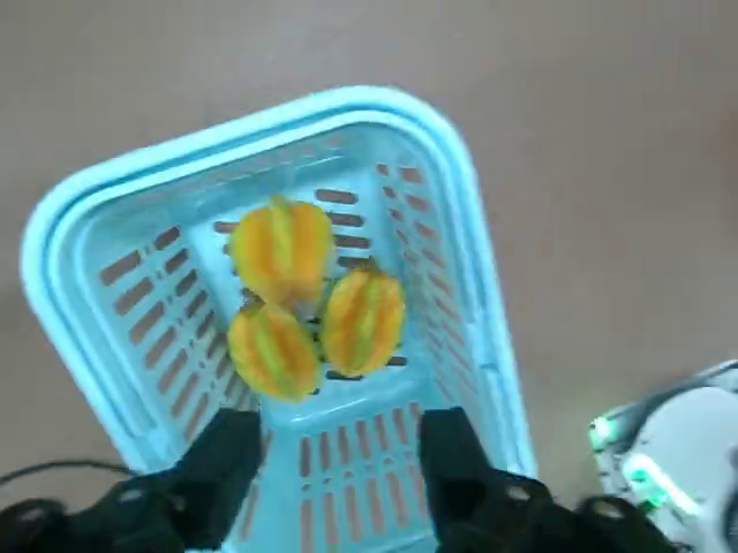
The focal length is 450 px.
### I want the depth gap: how far behind the surface at column 62, row 401 is the surface at column 653, row 434? Measure in centimeters.
7.8 cm

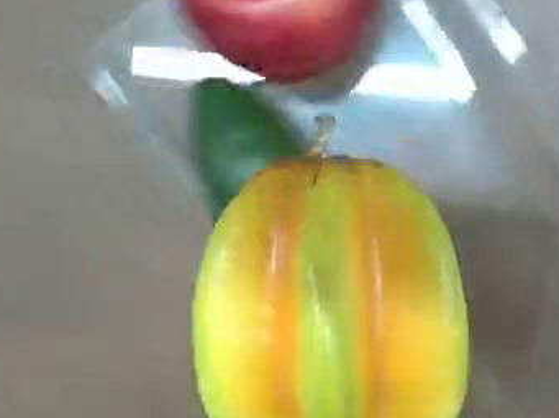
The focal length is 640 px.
### I want the depth gap: how far behind the surface at column 556, row 282 is the surface at column 25, row 363? Measure in centimeters.
8.5 cm

